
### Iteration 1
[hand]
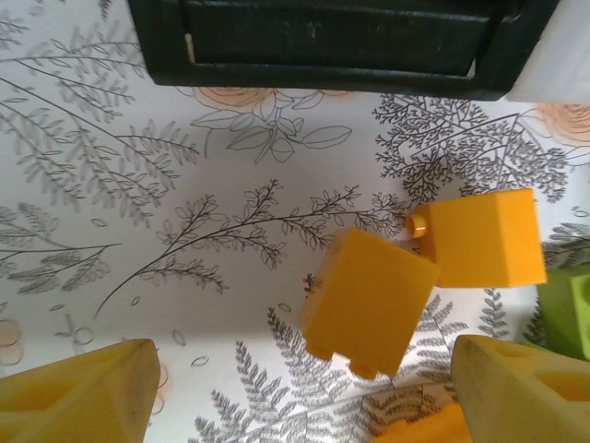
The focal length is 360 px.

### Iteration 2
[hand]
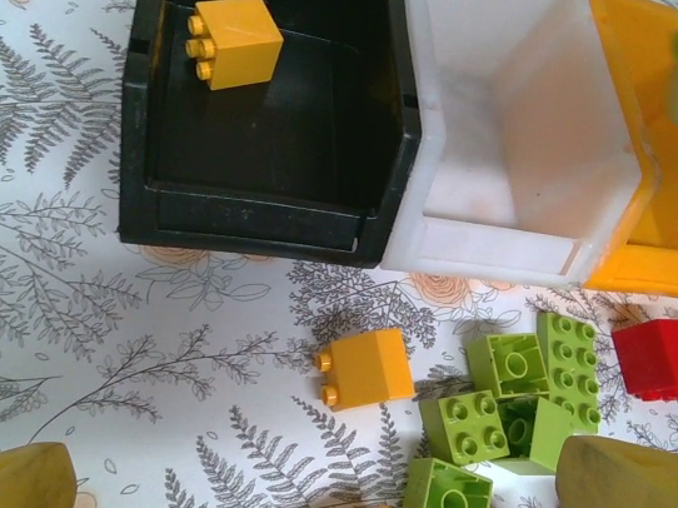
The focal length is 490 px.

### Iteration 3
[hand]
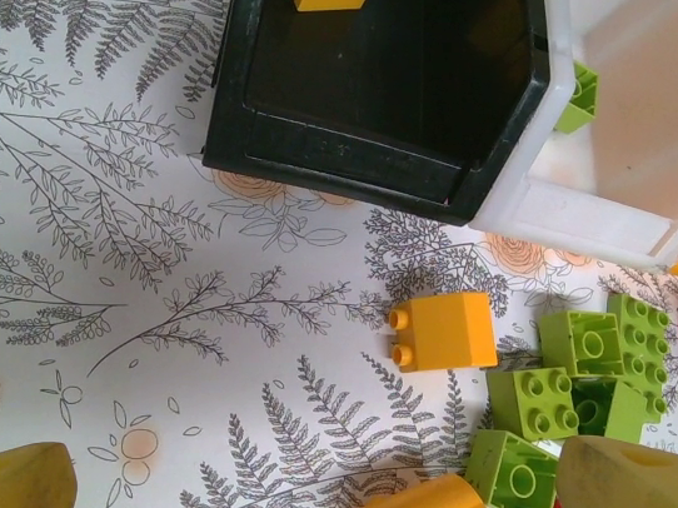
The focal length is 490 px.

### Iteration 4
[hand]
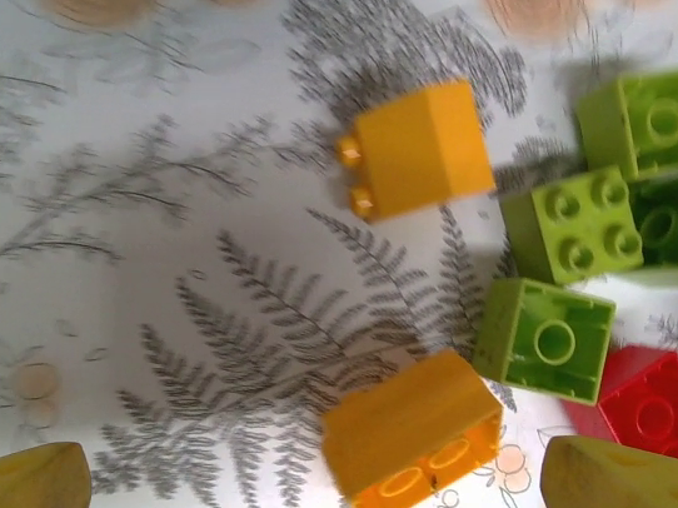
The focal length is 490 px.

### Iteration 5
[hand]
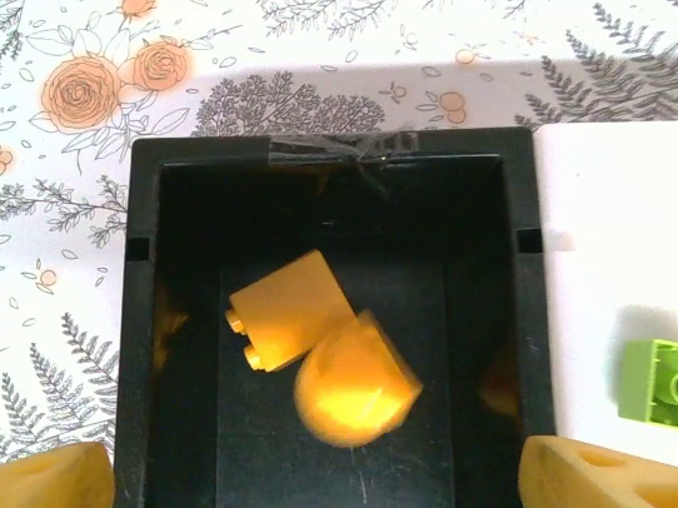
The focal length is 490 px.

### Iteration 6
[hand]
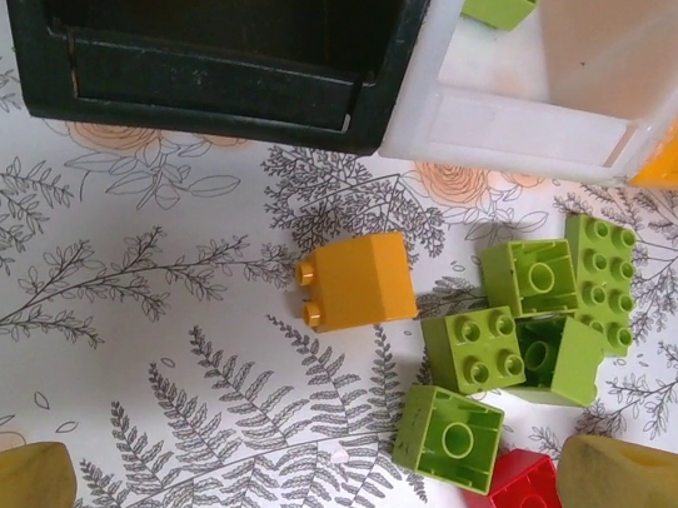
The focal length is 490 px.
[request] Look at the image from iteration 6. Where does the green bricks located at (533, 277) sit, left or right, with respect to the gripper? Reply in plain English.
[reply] The green bricks located at (533, 277) is positioned to the gripper's right.
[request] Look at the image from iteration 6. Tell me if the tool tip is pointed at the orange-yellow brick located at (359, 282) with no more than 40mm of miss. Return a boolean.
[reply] true
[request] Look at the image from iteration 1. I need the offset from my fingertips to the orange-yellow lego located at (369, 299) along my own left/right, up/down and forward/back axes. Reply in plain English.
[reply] In the end effector's own frame, reaching the orange-yellow lego located at (369, 299) takes a move of 20mm right, 1mm up and 21mm forward.
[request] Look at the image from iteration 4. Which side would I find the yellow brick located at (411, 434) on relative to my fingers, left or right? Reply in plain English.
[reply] The yellow brick located at (411, 434) is positioned to the gripper's right.
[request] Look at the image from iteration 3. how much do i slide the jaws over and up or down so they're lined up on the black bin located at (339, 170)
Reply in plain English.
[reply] You point straight at the black bin located at (339, 170) after moving 11mm right and 27mm up.
